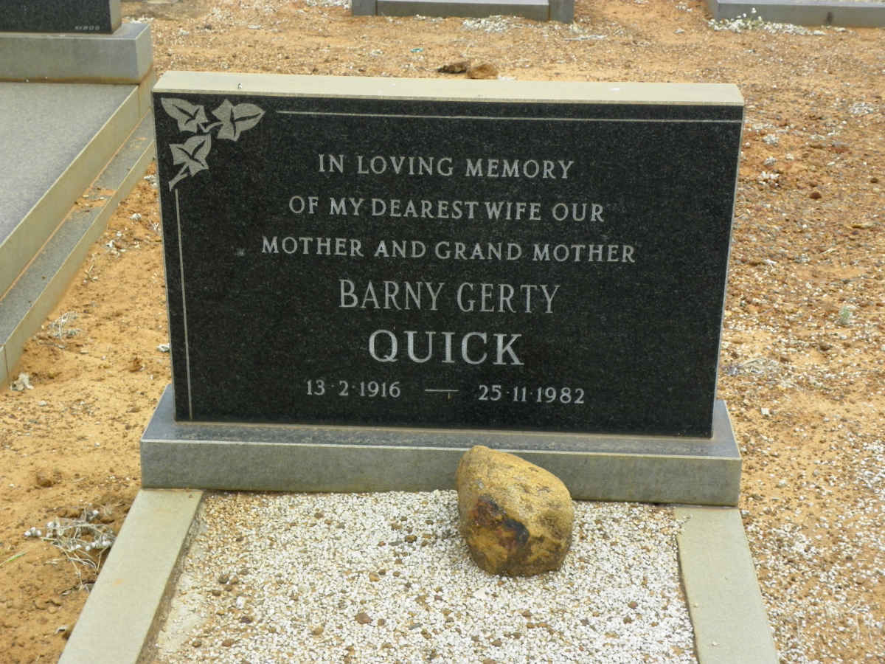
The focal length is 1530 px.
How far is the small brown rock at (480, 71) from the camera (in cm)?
512.0
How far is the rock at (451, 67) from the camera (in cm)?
518.7
